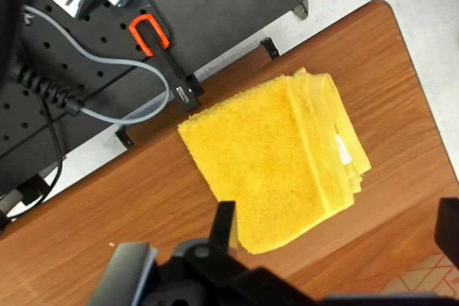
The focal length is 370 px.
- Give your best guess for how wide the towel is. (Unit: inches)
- Roughly 6.9 inches
